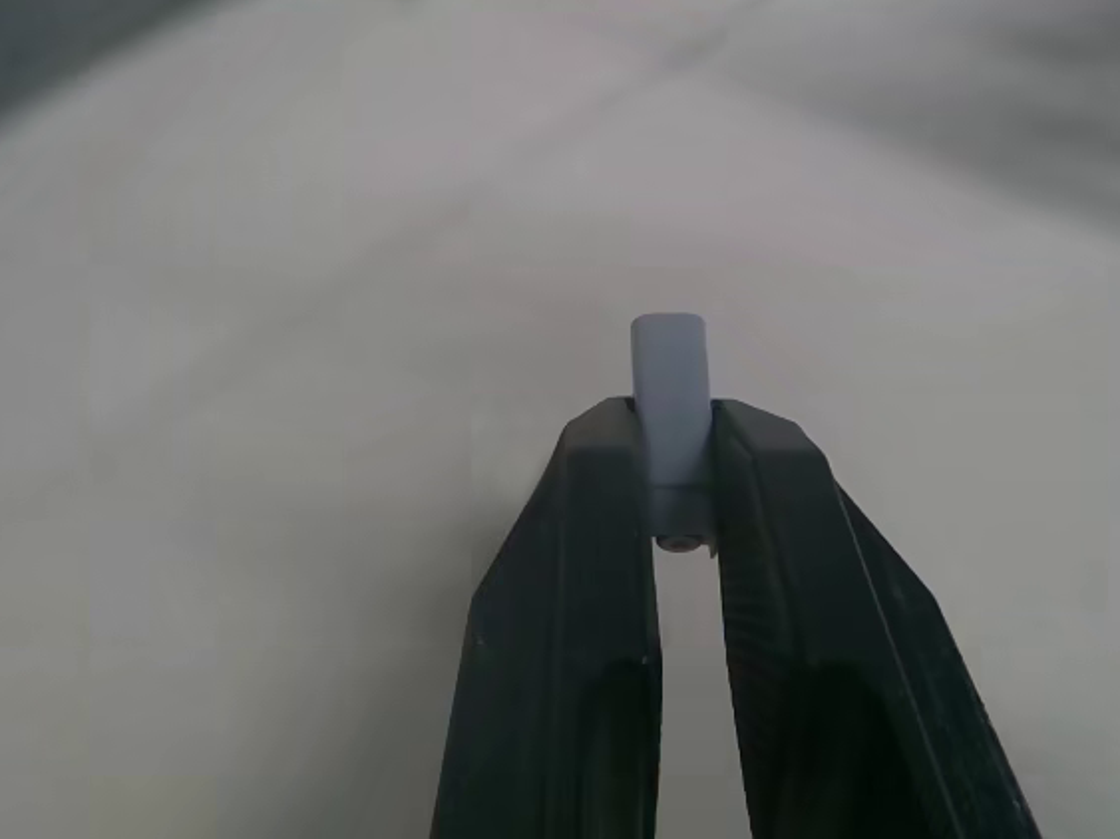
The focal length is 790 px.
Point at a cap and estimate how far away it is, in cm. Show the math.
Location: (671, 394)
Edges: (666, 312), (683, 548)
Apparent span = sqrt((683 - 666)^2 + (548 - 312)^2) = 237 px
Physical span: about 2.8 cm
Distance from the camera = focal length * physical span / apparent span = 790 * 2.8 / 237 = 9.3 cm
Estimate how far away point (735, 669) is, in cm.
7.8
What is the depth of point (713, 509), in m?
0.088
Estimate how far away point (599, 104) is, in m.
0.239
